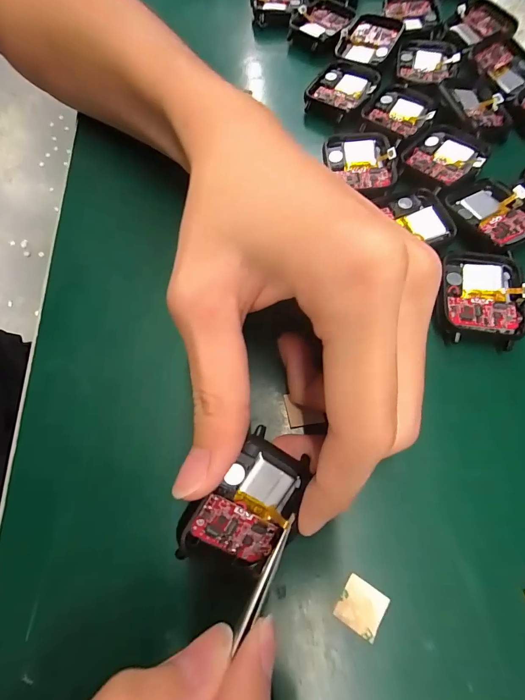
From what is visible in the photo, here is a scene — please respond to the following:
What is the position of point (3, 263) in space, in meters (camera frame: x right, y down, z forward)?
(-0.853, -0.284, 1.101)

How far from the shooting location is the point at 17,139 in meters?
1.30

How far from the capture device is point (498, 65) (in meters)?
0.21

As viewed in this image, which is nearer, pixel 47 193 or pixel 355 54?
pixel 355 54

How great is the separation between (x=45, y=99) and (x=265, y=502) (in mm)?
1806

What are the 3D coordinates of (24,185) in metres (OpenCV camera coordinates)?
(-0.902, -0.624, 1.265)

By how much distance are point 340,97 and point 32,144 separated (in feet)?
5.13

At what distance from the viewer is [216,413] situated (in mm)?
104

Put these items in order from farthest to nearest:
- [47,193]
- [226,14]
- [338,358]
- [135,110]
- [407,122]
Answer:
[47,193] → [226,14] → [407,122] → [135,110] → [338,358]

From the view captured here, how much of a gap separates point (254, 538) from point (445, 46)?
311 mm

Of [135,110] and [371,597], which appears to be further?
[135,110]

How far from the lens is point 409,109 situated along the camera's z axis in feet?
0.66

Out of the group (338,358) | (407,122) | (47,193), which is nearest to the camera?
(338,358)

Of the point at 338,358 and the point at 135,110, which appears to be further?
the point at 135,110

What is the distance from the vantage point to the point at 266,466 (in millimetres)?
117

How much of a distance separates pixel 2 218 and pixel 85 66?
1.37 metres

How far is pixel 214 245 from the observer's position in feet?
0.35

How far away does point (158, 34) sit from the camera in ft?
0.53

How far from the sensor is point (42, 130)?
4.315 feet

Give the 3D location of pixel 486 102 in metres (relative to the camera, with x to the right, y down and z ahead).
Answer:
(0.135, -0.150, 0.202)

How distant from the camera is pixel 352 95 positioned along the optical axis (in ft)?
0.69

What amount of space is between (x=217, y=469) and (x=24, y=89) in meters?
1.88

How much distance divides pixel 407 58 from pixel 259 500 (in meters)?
0.28
